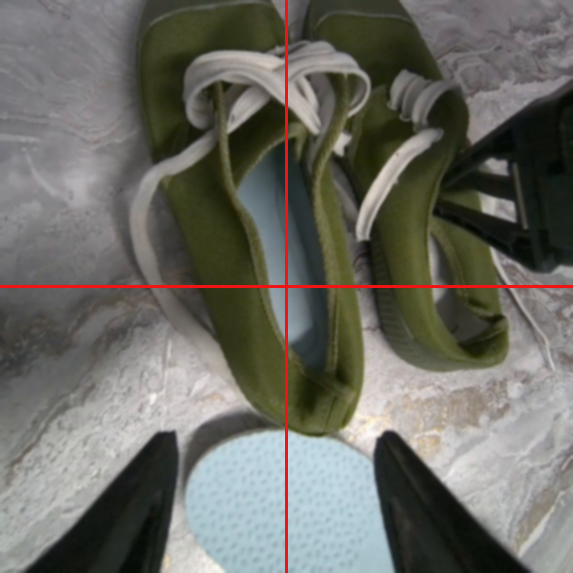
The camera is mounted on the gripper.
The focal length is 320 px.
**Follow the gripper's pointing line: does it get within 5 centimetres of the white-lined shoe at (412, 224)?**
No.

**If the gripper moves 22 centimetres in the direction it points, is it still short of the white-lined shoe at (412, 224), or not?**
No.

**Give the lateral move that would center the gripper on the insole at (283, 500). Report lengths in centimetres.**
Right: 0.3 centimetres.

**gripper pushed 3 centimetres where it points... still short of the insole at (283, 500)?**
Yes.

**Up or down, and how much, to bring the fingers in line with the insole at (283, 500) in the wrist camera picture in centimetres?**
Down: 11.0 centimetres.

